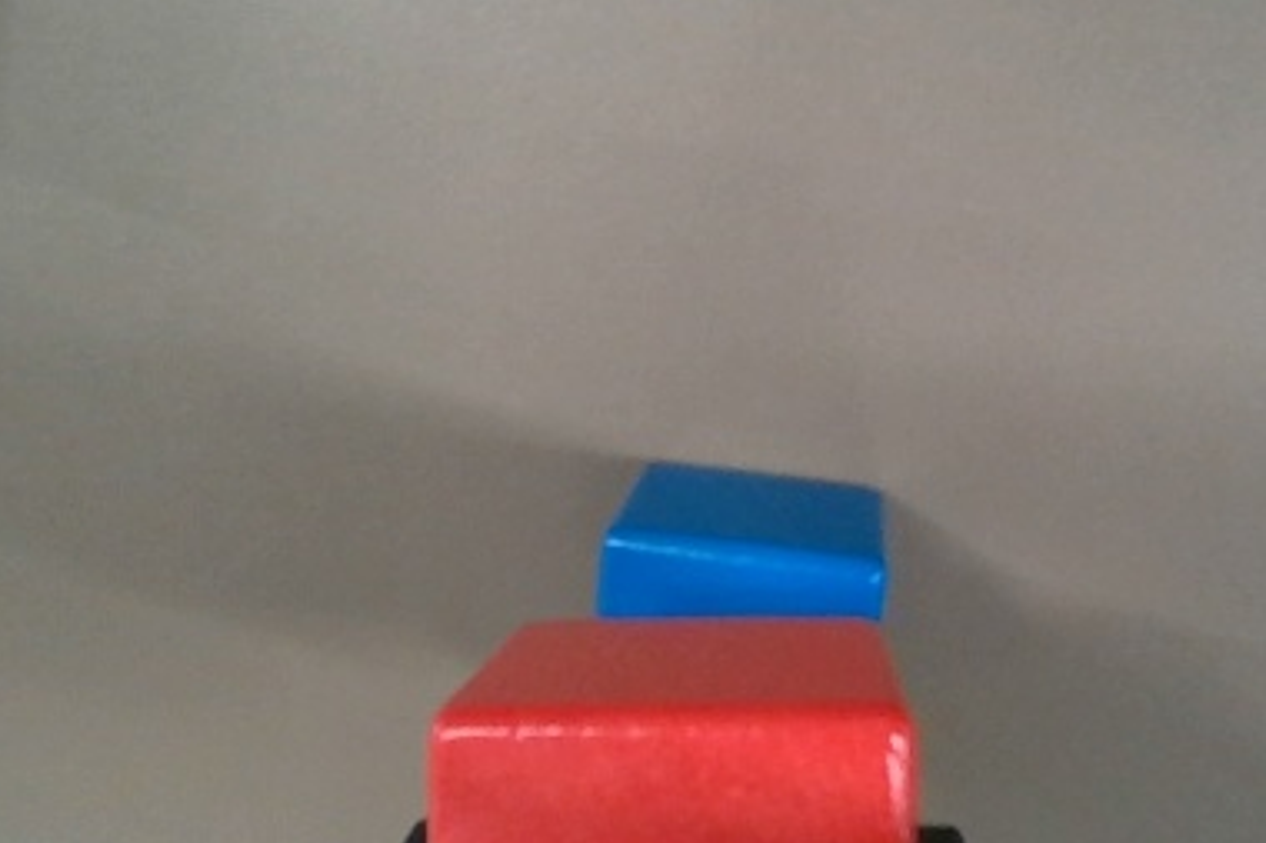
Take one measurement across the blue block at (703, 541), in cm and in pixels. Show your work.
True size ≈ 4.9 cm
Edge pixels: (604, 541), (881, 541)
Apparent size = 881 − 604 = 277 px
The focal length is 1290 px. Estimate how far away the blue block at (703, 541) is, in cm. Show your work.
Distance = focal length × true size / apparent size = 1290 × 4.9 / 277 = 22.8 cm
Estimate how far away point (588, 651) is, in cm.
16.4
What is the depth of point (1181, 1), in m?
0.239
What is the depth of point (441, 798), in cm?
13.3
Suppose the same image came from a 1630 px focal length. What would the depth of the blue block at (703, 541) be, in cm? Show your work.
Distance = focal length × true size / apparent size = 1630 × 4.9 / 277 = 28.8 cm
